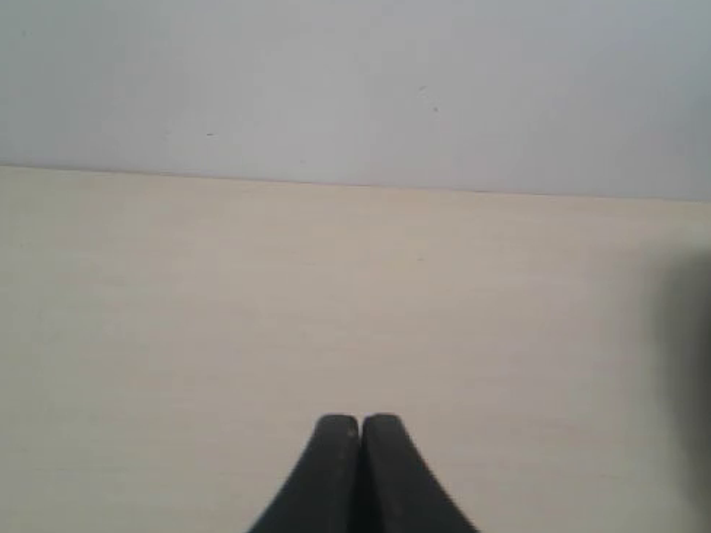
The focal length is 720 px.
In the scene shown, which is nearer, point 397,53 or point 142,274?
point 142,274

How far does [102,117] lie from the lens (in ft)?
2.113

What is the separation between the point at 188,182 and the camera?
0.664m

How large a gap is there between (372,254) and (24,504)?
30.9 centimetres

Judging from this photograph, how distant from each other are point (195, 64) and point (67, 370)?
30.0 centimetres

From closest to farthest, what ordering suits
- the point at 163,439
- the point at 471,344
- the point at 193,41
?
the point at 163,439 < the point at 471,344 < the point at 193,41

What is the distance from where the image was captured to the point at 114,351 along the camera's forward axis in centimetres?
45.6

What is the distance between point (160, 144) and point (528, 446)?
0.429m

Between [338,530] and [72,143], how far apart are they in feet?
2.117

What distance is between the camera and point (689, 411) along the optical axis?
0.447 metres

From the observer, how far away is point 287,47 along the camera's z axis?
2.006ft

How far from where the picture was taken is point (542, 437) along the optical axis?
0.418 metres

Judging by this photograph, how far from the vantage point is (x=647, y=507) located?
0.380 meters

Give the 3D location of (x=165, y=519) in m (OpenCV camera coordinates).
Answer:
(-0.093, 0.124, 0.354)

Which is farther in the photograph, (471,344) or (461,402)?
(471,344)

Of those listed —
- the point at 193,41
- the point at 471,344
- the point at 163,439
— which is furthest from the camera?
the point at 193,41

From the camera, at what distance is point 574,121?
25.67 inches

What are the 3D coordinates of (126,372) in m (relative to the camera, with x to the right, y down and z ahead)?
(-0.140, 0.065, 0.440)

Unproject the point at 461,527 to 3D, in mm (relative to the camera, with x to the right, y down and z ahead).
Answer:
(12, 30, 83)

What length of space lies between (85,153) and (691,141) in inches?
21.91

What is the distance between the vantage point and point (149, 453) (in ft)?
1.272

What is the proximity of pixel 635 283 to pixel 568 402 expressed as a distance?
168 millimetres
